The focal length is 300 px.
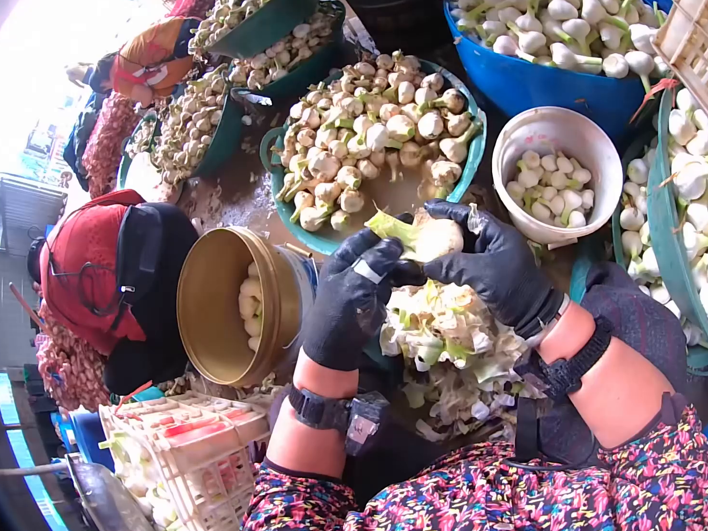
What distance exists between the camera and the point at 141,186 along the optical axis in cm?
99.8

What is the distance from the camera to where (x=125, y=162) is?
4.133ft

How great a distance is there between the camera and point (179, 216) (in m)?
0.758

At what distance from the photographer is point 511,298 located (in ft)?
0.684

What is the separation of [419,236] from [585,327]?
0.172m

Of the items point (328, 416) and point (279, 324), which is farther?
point (279, 324)

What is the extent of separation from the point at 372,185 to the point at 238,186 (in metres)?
0.628

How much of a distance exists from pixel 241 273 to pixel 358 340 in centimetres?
50.9

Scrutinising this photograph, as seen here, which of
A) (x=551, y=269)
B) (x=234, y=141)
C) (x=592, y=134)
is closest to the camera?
(x=592, y=134)

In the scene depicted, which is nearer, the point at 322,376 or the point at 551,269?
the point at 322,376

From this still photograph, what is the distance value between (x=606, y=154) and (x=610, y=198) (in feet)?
0.305

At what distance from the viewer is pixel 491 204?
2.244 ft

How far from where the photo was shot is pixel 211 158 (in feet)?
3.765

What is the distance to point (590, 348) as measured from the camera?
0.178 m

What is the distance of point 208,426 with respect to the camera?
0.428 m

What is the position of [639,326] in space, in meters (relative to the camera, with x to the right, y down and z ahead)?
(0.295, 0.064, 0.194)

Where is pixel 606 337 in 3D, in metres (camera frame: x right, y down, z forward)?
(0.211, 0.061, 0.177)

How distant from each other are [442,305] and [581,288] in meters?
0.305

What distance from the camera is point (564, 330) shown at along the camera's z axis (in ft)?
0.616

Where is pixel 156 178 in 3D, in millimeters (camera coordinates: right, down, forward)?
(-871, -372, 1032)

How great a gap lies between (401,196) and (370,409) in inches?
19.81

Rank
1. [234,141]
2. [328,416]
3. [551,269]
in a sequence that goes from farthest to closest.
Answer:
1. [234,141]
2. [551,269]
3. [328,416]
